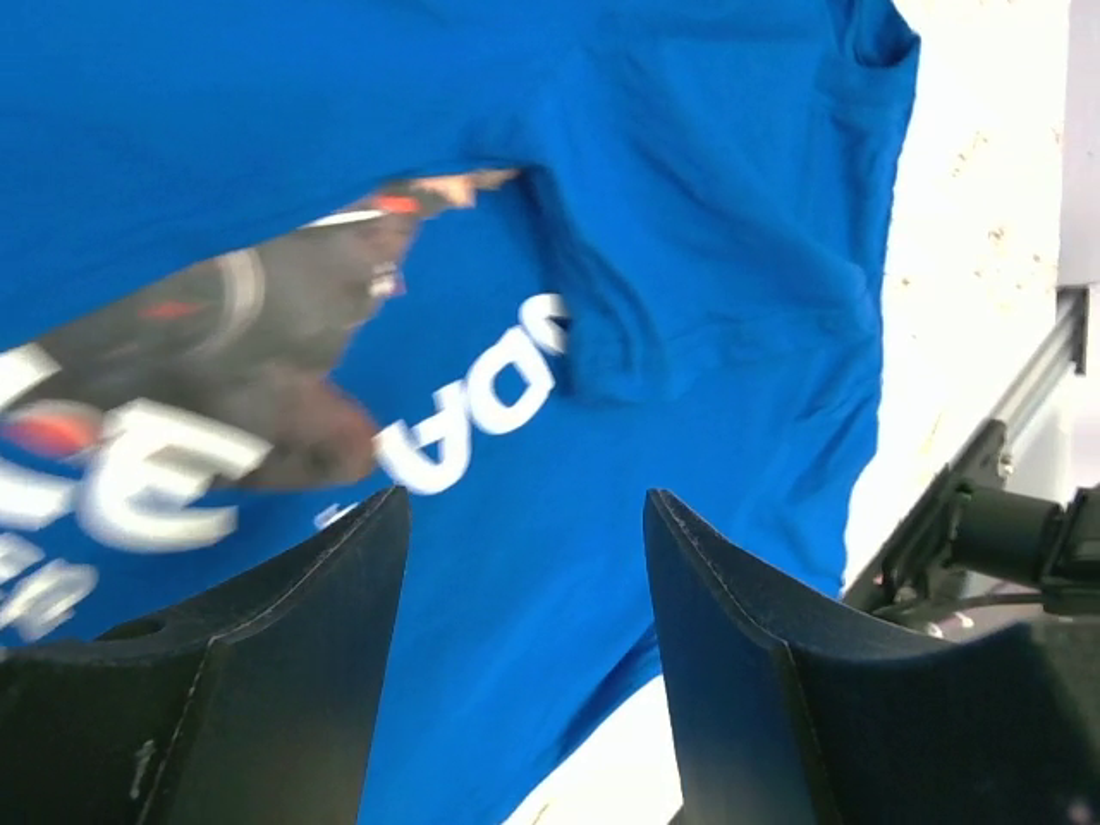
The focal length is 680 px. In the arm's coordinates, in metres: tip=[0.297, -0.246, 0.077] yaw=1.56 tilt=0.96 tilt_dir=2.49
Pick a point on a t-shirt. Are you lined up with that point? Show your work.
T-shirt: at (647, 313)
Spot straight below the gripper: (405, 464)
Error right in the image: about 0.080 m
Error up in the image: about 0.042 m
Image right, in the arm's axes = (cos(yaw), sin(yaw)) = (cos(1.56), sin(1.56)) = (0.011, 1.000)
Image up, in the arm's axes = (-sin(yaw), cos(yaw)) = (-1.000, 0.011)
Move = error right * image right + error up * image up = 0.080 * (0.011, 1.000) + 0.042 * (-1.000, 0.011) = (-0.041, 0.080) m
Target = tip + move = (0.297, -0.246) + (-0.041, 0.080) = (0.256, -0.166) m
Distance to move = sqrt((-0.041)^2 + 0.080^2) = 0.090 m
Lined up (within 0.02 m)? 0.090 >= 0.02, so no
